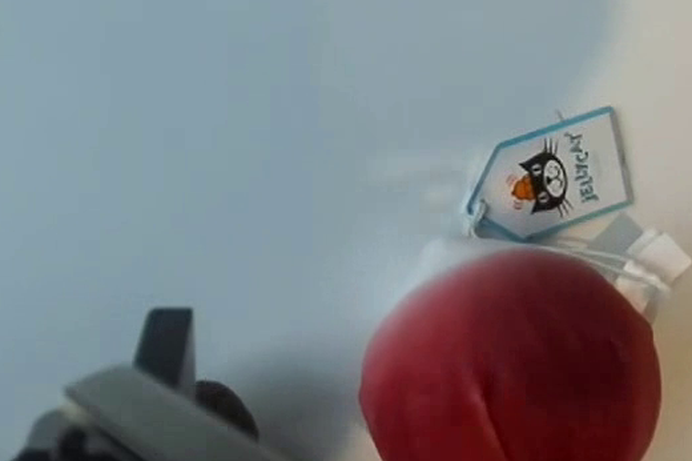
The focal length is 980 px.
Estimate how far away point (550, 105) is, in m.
0.288
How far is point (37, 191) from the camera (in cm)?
27.4
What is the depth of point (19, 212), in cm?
27.4
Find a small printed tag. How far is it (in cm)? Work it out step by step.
Location: (556, 180)
Endpoints: (467, 208), (624, 155)
Size in the image = √((624 − 467)² + (208 − 155)²) = 166 px
Actual size ≈ 4.9 cm
Distance from the camera = focal length × actual size / size in the image = 980 × 4.9 / 166 = 28.9 cm
